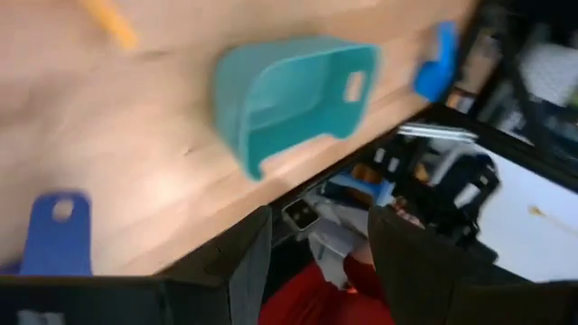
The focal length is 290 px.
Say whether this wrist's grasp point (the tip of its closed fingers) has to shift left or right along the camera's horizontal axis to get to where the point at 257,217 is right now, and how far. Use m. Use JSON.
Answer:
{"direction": "left", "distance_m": 0.021}

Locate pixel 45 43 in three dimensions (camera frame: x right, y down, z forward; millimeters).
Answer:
(-131, -65, 154)

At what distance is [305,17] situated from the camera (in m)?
0.265

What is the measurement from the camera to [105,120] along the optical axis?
0.200 metres

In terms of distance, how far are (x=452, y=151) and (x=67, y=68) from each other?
2.514 ft

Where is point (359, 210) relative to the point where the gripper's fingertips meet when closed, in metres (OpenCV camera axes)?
(0.274, 0.170, 1.107)

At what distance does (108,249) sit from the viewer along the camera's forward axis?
271 millimetres

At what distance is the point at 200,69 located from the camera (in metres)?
0.230

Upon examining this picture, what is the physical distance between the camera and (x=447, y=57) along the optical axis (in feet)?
1.529

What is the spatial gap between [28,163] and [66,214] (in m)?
0.052

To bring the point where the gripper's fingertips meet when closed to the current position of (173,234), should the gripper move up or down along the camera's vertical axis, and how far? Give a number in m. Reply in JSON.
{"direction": "down", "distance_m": 0.059}

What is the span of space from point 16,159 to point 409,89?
52.6 cm

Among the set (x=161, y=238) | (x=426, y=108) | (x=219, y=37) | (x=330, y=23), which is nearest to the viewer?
(x=219, y=37)

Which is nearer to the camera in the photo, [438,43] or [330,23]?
[330,23]

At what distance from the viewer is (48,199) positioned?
0.200 metres

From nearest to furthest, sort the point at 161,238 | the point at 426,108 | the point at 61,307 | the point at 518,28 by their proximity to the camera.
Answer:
the point at 61,307 < the point at 161,238 < the point at 426,108 < the point at 518,28

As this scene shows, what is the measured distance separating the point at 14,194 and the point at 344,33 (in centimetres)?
31.0

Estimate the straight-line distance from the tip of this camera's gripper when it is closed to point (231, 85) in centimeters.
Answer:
13.8

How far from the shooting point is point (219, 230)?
38.1 cm

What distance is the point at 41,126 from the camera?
17.4 centimetres

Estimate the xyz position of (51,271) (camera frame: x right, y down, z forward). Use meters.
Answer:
(-0.151, 0.067, 0.181)

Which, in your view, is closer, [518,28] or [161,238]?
[161,238]

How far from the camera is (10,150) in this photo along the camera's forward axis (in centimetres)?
17.0

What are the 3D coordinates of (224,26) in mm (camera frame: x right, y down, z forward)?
(-52, -106, 222)

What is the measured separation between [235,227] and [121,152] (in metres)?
0.181

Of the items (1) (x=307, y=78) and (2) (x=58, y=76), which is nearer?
(2) (x=58, y=76)

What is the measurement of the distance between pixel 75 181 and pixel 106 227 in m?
0.062
